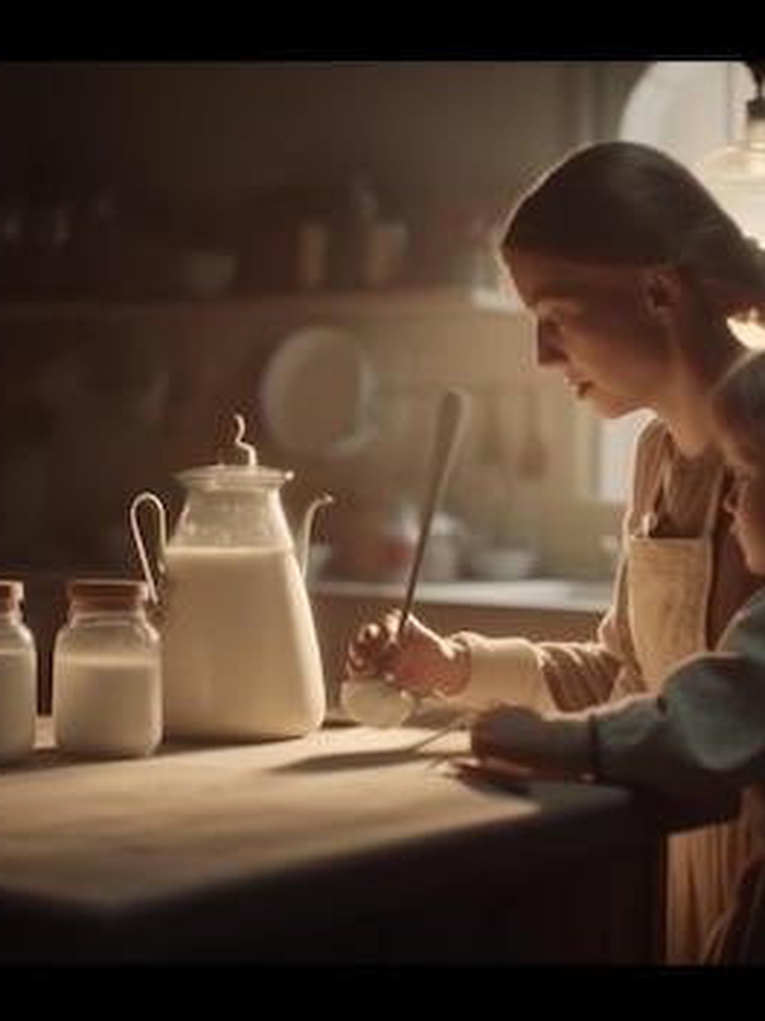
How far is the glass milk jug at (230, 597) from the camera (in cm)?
169.2
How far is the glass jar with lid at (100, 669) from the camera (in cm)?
160.0
